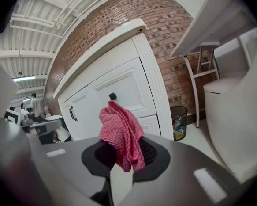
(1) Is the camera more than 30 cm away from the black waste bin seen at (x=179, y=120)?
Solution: Yes.
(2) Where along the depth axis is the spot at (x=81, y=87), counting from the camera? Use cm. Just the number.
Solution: 34.1
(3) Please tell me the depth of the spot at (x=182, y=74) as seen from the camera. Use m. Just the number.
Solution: 0.517
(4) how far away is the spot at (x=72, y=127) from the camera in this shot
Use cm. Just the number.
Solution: 52.8
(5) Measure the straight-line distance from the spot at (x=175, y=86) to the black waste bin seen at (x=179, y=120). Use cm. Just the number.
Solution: 36.1
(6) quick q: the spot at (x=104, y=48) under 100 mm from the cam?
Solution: No.
